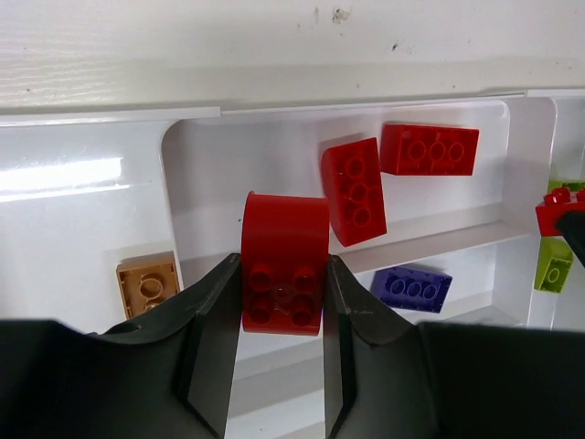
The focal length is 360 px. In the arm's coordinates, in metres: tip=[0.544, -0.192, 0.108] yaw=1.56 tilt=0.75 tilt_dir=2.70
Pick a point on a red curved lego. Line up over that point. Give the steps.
Red curved lego: at (284, 229)
Spot straight below the gripper: (277, 262)
Error right in the picture ≈ 0.000 m
Error up in the picture ≈ 0.017 m
Picture right, in the arm's axes = (cos(yaw), sin(yaw)) = (cos(1.56), sin(1.56)) = (0.011, 1.000)
Picture up, in the arm's axes = (-sin(yaw), cos(yaw)) = (-1.000, 0.011)
Move = error right × picture right + error up × picture up = 0.000 × (0.011, 1.000) + 0.017 × (-1.000, 0.011) = (-0.017, 0.000) m
Target = tip + move = (0.544, -0.192) + (-0.017, 0.000) = (0.527, -0.192) m
Distance to move = √((-0.017)² + 0.000²) = 0.017 m
Lined up already (within 0.02 m)? 0.017 < 0.02, so yes
